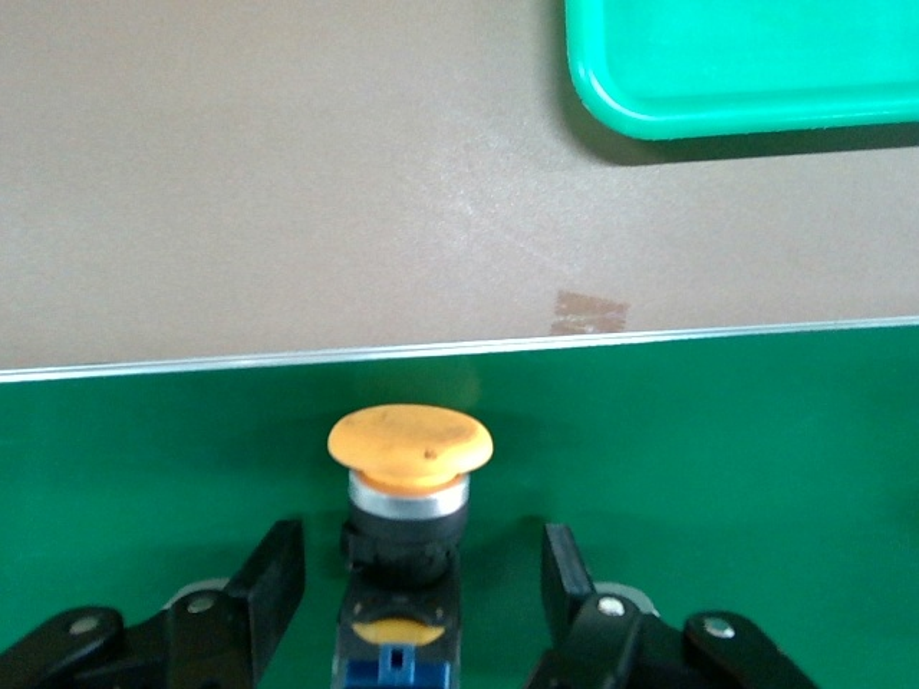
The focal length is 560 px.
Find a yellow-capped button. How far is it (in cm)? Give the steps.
Pixel: (409, 448)
Edge pixels: (329, 450), (491, 450)
Span in pixels = 491 - 329 = 162 px
Actual span ~ 4.0 cm
Distance from the camera = focal length * actual span / span in pixels = 560 * 4.0 / 162 = 13.8 cm
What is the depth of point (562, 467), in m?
0.155
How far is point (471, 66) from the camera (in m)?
0.214
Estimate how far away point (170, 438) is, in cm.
15.1
